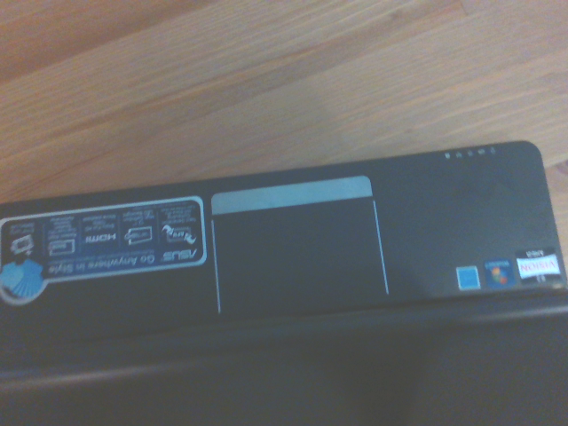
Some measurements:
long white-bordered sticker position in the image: <102, 248>
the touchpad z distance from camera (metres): 0.274
